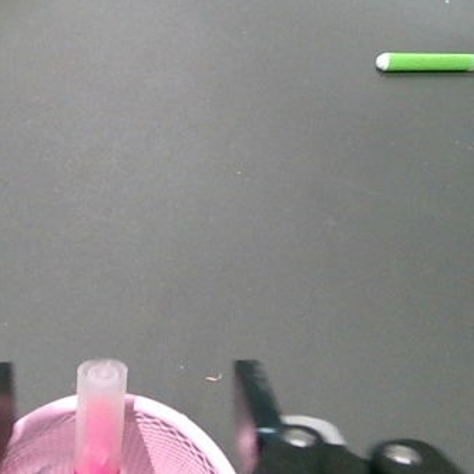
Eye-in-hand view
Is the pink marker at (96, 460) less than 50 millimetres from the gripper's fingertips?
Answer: Yes
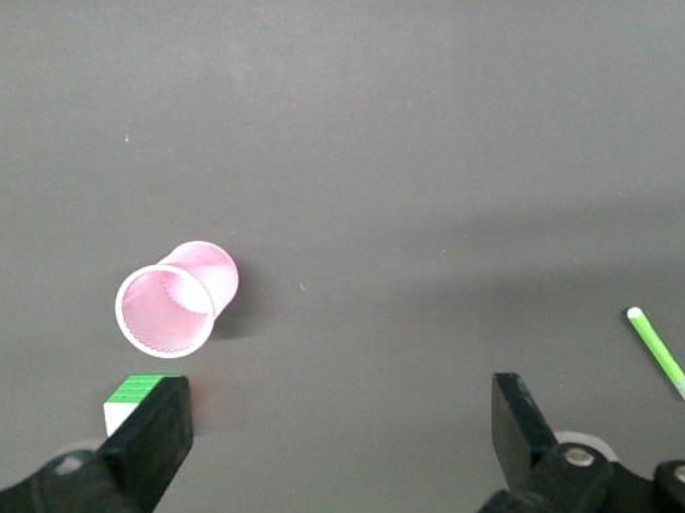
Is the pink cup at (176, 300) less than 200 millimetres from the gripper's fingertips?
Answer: No
